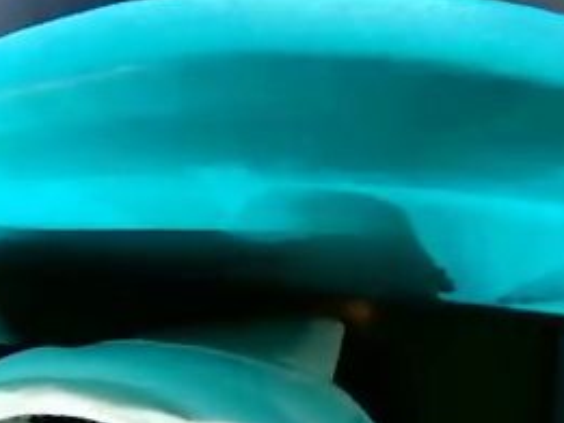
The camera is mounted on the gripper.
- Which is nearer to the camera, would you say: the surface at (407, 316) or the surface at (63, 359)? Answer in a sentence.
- The nearer one is the surface at (63, 359).
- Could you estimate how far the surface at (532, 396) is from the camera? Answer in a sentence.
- I'd estimate 13.5 cm.
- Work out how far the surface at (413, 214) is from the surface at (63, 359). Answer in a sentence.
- The distance is about 7.3 cm.
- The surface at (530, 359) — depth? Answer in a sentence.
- I'd estimate 13.9 cm.
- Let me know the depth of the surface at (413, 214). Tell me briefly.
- Maybe 7.1 cm.
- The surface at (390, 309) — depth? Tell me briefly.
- 15.3 cm from the camera.
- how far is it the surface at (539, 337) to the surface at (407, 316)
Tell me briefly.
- Somewhere around 5.0 cm.
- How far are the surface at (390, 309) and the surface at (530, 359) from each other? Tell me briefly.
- approx 5.5 cm
